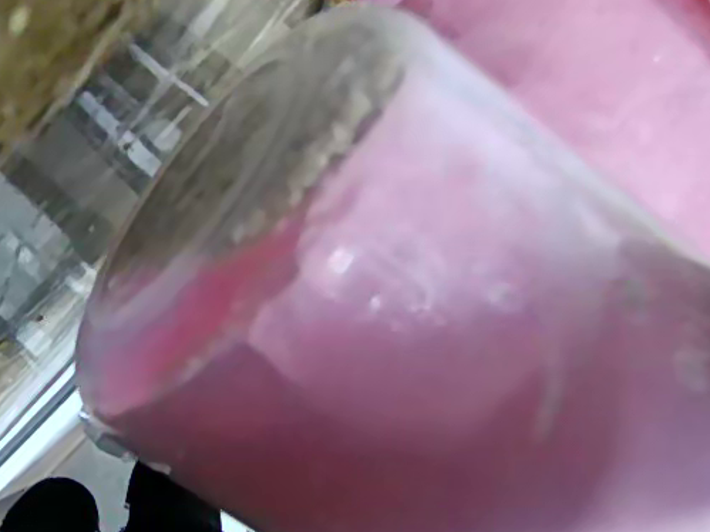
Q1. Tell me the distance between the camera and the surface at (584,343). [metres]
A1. 0.088

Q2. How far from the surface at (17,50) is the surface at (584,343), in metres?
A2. 0.063

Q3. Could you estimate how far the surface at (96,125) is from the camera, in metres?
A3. 0.095

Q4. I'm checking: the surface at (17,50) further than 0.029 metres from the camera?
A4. Yes

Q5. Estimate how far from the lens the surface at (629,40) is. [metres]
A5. 0.170

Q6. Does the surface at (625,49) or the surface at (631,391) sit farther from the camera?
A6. surface at (625,49)

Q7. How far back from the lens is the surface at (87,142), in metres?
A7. 0.098

